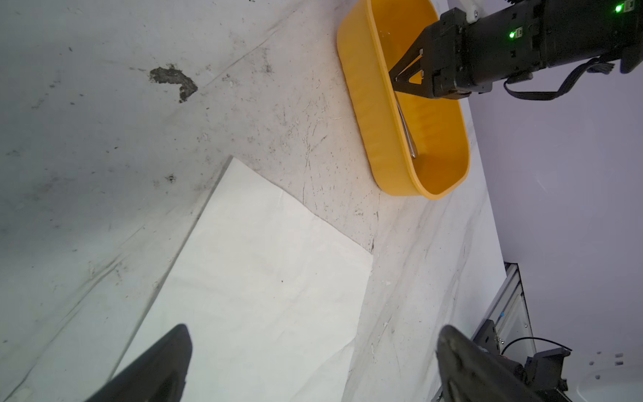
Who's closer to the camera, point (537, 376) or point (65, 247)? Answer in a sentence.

Comparing how far point (537, 376) and point (65, 247) are from the camera, the nearer is point (65, 247).

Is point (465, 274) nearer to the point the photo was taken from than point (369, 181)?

No

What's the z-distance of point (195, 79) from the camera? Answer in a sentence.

Seen from the camera, point (195, 79) lies at a depth of 20.1 centimetres.

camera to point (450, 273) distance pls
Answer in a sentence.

From the viewpoint of this photo, point (450, 273) is 42.4 centimetres away.

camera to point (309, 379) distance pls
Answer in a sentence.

Point (309, 379) appears at a camera distance of 23.7 centimetres.

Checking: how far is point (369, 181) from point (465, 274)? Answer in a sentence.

The direct distance between point (369, 181) and point (465, 274) works out to 28.7 centimetres.

